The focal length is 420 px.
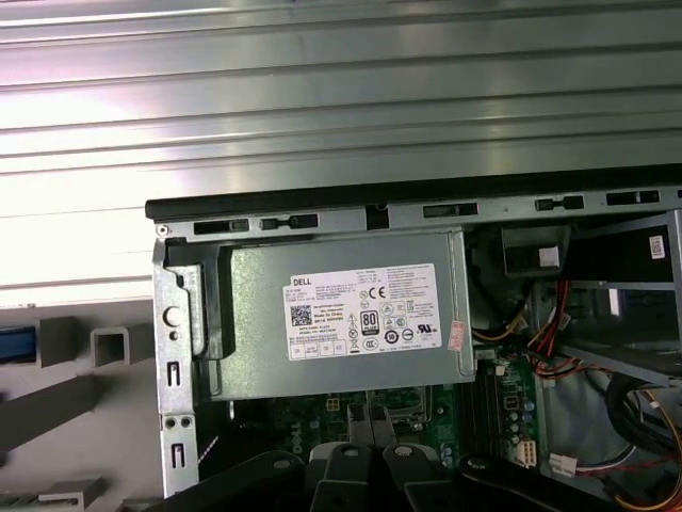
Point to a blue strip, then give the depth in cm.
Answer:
(16, 342), 31.0 cm

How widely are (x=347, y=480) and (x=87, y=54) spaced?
0.441 meters

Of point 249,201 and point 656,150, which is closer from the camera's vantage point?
point 249,201

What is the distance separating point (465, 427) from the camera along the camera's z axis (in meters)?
0.347

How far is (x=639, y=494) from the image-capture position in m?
0.358

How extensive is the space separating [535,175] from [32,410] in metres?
0.352

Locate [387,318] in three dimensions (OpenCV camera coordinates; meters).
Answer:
(0.023, 0.029, 0.213)

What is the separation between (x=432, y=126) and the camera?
381mm

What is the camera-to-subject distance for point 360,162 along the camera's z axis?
37.9cm

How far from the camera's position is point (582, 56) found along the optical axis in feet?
1.264

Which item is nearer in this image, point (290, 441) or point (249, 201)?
point (249, 201)

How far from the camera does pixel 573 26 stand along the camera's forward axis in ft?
1.268

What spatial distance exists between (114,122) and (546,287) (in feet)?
1.322

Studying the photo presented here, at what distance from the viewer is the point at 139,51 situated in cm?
38.1

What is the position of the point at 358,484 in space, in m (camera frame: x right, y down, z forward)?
(0.004, 0.046, 0.087)

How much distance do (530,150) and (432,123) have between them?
0.305ft

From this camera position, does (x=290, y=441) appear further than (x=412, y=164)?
No

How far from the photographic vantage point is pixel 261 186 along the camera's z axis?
0.377 meters
